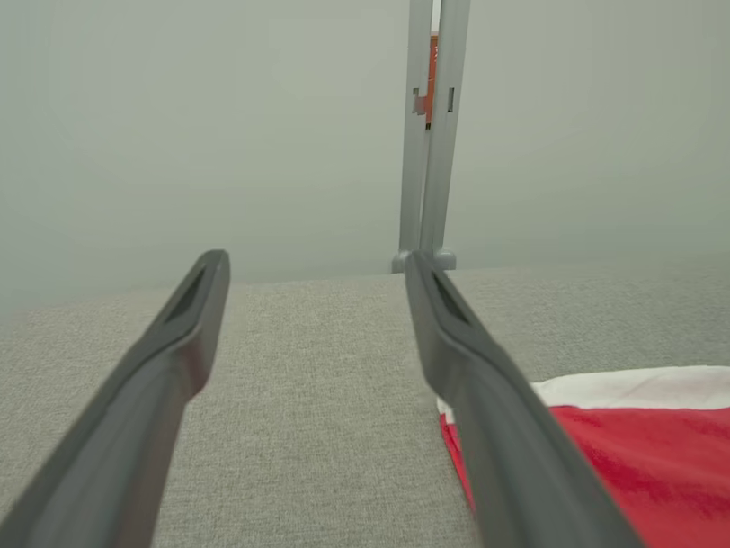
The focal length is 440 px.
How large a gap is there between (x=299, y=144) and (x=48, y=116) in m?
0.358

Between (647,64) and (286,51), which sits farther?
(647,64)

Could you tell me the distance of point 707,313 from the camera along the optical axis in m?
0.382

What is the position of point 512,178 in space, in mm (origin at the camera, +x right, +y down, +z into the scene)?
(231, -152, 719)

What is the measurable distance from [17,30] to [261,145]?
1.154ft

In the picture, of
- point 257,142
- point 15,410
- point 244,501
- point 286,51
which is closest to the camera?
point 244,501

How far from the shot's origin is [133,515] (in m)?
0.058

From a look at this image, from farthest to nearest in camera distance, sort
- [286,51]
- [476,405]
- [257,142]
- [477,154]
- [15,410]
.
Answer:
[477,154] > [257,142] > [286,51] > [15,410] > [476,405]

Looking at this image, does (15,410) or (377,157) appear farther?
(377,157)

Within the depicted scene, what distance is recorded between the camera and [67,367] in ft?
0.981

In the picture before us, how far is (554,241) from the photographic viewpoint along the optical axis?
0.790 metres

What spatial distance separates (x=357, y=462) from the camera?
0.243 m

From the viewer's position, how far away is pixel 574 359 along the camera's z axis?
322 millimetres

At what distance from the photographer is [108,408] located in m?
0.062

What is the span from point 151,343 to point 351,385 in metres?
0.225

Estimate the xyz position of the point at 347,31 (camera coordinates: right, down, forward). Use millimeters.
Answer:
(-22, -326, 567)

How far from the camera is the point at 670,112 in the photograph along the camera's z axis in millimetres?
705

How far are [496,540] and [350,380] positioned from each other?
0.758ft

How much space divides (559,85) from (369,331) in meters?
0.524

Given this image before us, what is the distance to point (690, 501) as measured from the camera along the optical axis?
0.700 ft

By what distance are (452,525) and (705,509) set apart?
10.7 centimetres

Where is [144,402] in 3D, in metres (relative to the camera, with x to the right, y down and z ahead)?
(-0.034, 0.020, 0.066)

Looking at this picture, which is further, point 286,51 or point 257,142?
point 257,142
